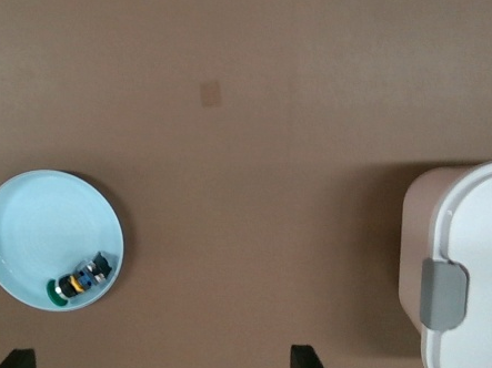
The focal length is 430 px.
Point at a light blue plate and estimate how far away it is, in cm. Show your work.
Location: (46, 222)
Opposite edges: (51, 171), (51, 309)
Apparent size = 309 − 171 = 138 px
Actual size ≈ 18.0 cm
Depth = focal length × actual size ÷ apparent size = 430 × 18.0 ÷ 138 = 56.1 cm
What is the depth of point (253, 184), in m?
0.527
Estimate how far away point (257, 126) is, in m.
0.514
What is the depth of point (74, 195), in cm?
54.2
